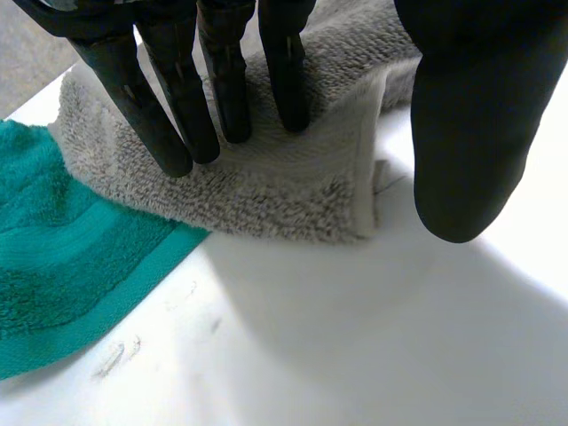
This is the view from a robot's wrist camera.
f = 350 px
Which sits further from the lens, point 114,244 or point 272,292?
Point 114,244.

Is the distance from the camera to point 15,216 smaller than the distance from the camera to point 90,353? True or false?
False.

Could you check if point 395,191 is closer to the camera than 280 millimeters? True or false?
True.

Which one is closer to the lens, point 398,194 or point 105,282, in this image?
Point 398,194.

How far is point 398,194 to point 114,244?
152 millimeters.

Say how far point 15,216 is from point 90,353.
124 millimeters.

